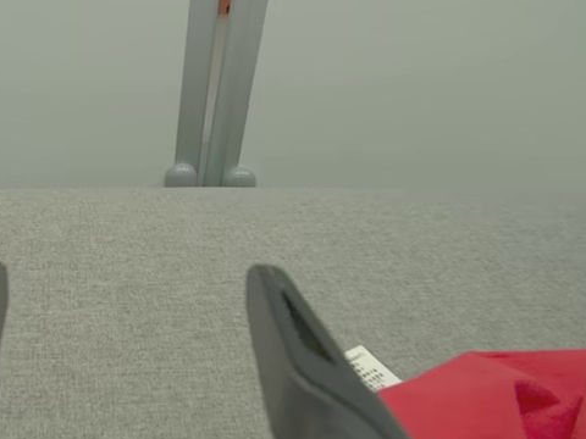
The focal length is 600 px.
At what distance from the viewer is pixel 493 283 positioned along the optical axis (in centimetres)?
34.5

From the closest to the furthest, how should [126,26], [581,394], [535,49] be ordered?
[581,394] → [126,26] → [535,49]

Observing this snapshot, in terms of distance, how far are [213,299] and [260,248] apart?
0.059 meters

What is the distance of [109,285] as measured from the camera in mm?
275

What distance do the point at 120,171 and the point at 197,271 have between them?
1.427ft

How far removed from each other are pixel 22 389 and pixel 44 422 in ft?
0.061

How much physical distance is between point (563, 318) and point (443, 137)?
508 mm

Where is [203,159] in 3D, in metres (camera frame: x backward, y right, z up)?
(-0.730, -0.107, 0.074)

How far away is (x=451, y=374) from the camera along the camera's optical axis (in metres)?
0.241

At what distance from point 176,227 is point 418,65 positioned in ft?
1.596

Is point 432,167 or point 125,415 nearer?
point 125,415

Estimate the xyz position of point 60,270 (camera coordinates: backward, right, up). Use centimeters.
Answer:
(-27.8, -11.2, -2.5)

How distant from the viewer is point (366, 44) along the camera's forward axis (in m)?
0.715

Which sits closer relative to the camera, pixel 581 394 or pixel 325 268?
pixel 581 394

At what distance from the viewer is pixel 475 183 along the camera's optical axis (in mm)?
869

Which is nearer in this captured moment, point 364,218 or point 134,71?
point 364,218

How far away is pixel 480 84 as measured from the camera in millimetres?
790

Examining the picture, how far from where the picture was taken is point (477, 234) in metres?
0.400

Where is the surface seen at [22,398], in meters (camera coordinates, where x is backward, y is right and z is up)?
(-0.203, -0.098, -0.067)

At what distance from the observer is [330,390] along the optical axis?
0.270ft

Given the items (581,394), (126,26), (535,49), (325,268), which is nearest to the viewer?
(581,394)

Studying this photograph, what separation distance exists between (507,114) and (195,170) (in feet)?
1.240

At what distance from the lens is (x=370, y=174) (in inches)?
31.65
